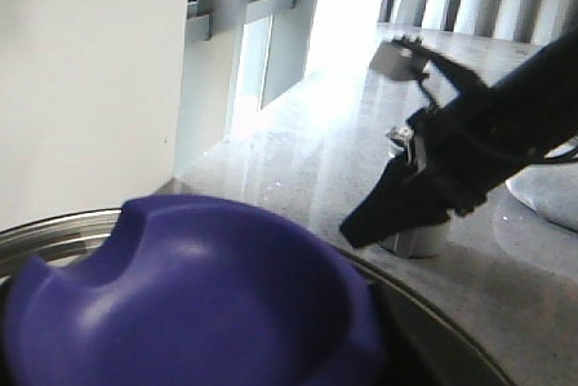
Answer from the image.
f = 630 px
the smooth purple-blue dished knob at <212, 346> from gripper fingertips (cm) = 2.0
